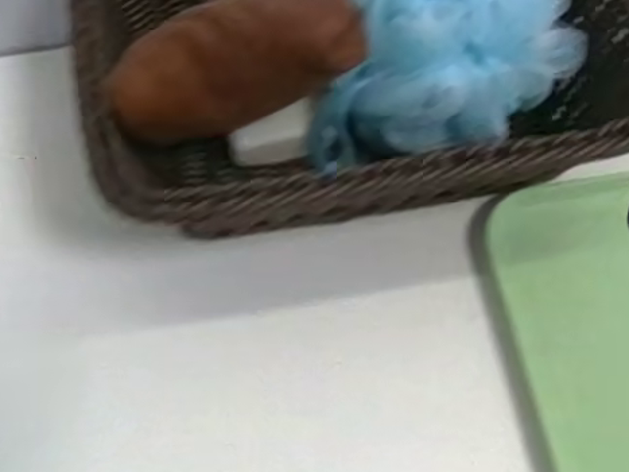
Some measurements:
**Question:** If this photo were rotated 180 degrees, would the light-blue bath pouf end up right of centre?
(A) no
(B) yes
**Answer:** (A)

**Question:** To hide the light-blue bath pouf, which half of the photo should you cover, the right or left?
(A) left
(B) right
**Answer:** (B)

